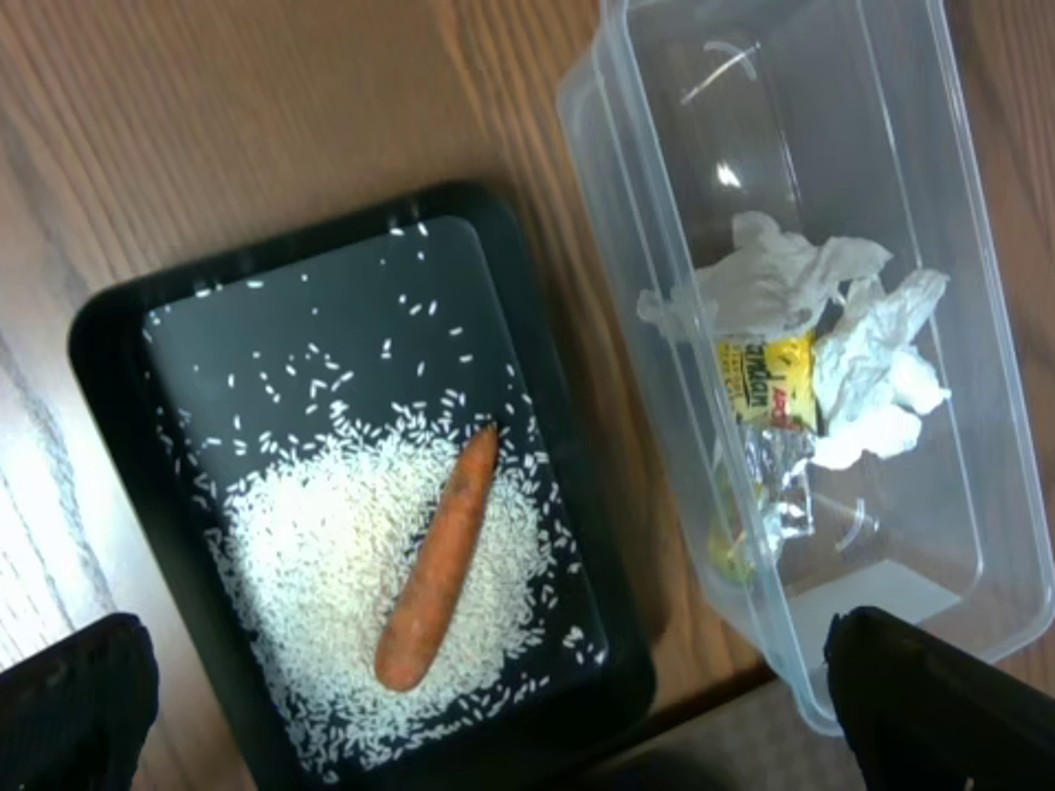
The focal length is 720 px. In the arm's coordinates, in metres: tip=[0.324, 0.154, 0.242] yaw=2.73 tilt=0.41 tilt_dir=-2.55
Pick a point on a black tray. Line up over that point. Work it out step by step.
Black tray: pixel (181, 328)
Where the gripper would land: (363, 408)
Error right in the image ≈ -0.080 m
Error up in the image ≈ 0.037 m
Image right, in the arm's axes = (cos(yaw), sin(yaw)) = (cos(2.73), sin(2.73)) = (-0.916, 0.400)
Image up, in the arm's axes = (-sin(yaw), cos(yaw)) = (-0.400, -0.916)
Move = error right × image right + error up × image up = -0.080 × (-0.916, 0.400) + 0.037 × (-0.400, -0.916) = (0.058, -0.066) m
Target = tip + move = (0.324, 0.154) + (0.058, -0.066) = (0.382, 0.088) m
Length of the move = √(0.058² + (-0.066)²) = 0.088 m
Lined up before the move (within 0.02 m)? 0.088 ≥ 0.02, so no
